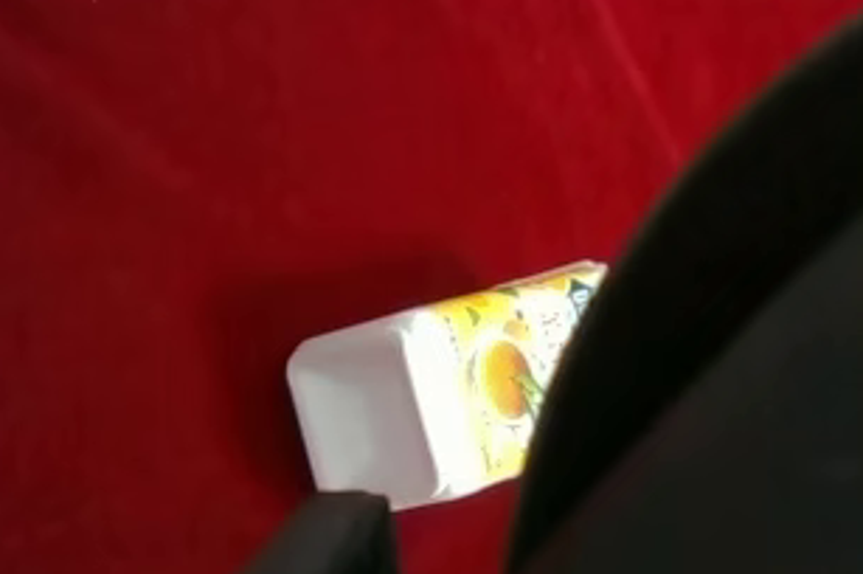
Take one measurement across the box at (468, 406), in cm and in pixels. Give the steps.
Physical span: about 4.2 cm
Opposite edges: (439, 301), (491, 485)
Span in the image = sqrt((491 - 439)^2 + (485 - 301)^2) = 191 px
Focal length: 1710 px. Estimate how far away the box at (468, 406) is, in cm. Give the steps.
Distance from the camera = focal length * physical span / span in the image = 1710 * 4.2 / 191 = 37.6 cm
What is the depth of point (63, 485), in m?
0.335
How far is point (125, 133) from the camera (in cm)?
37.0
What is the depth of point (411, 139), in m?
0.446
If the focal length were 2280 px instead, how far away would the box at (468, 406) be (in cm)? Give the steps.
Distance from the camera = focal length * physical span / span in the image = 2280 * 4.2 / 191 = 50.1 cm
